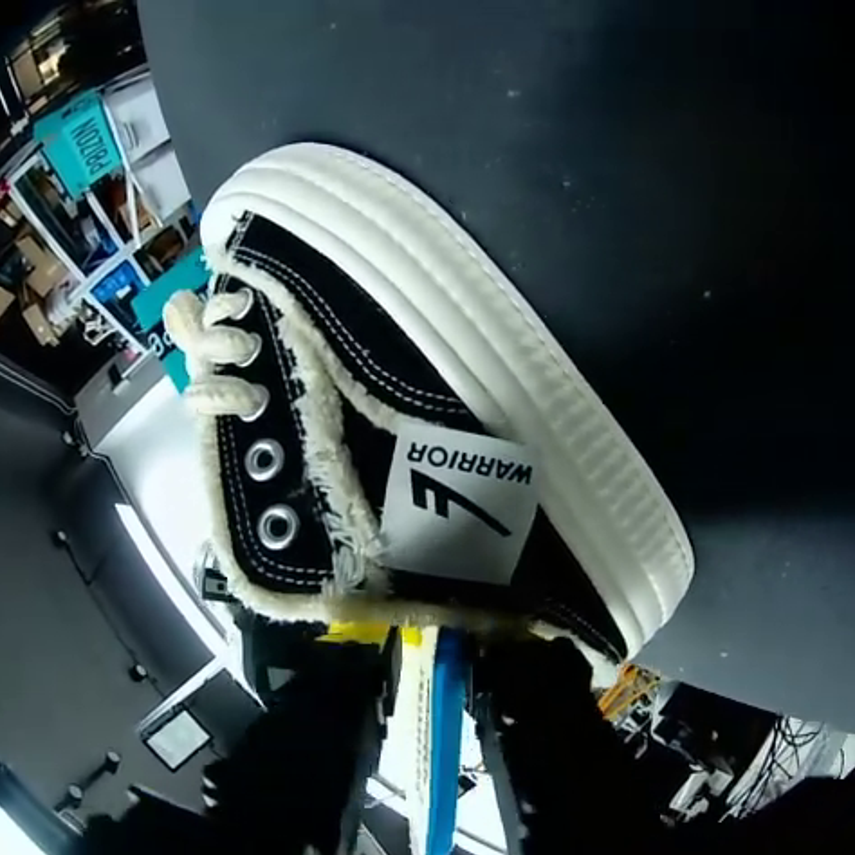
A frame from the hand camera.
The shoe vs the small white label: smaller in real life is the small white label.
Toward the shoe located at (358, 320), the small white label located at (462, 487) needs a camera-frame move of 2.6 centimetres to the left, 4.3 centimetres up and 0.3 centimetres forward.
